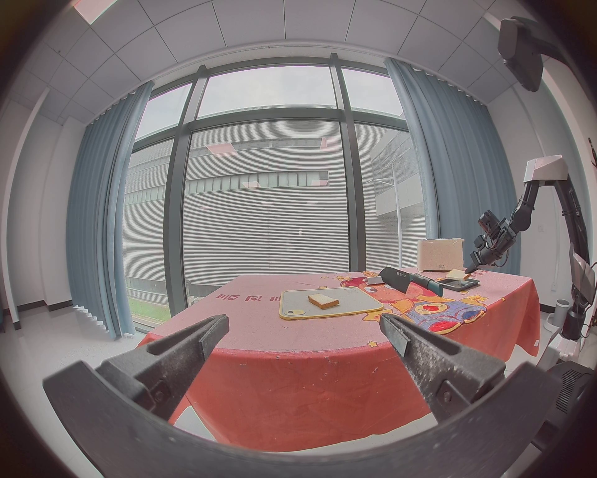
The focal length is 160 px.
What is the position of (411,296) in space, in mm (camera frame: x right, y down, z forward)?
(329, 167, 394)

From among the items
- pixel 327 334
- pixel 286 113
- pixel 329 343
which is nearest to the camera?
pixel 329 343

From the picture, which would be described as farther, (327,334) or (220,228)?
(220,228)

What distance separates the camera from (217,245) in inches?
48.08

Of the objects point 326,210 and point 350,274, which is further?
point 326,210

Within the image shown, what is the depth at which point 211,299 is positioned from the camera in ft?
1.404

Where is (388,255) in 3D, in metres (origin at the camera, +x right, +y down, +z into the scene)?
(0.729, 0.141, 1.198)

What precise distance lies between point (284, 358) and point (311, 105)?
5.737 feet

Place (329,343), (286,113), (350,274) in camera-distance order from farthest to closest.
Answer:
(286,113) > (350,274) > (329,343)

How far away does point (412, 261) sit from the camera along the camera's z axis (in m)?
1.201

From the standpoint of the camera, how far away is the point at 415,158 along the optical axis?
108.5 centimetres

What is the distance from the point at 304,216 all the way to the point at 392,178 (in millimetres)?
825

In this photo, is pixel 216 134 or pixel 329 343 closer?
pixel 329 343

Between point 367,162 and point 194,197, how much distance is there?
1491mm

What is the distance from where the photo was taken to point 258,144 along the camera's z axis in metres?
1.221

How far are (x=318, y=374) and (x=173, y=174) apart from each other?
153.7cm

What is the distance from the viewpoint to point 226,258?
48.08 inches

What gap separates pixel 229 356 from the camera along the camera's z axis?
0.663 feet

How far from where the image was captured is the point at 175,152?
3.461 ft

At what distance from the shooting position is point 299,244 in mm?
1223

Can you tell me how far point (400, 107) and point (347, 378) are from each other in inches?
82.10

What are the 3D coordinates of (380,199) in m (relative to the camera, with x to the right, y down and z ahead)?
(0.663, -0.311, 1.200)

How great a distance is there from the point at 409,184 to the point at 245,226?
1.424 meters
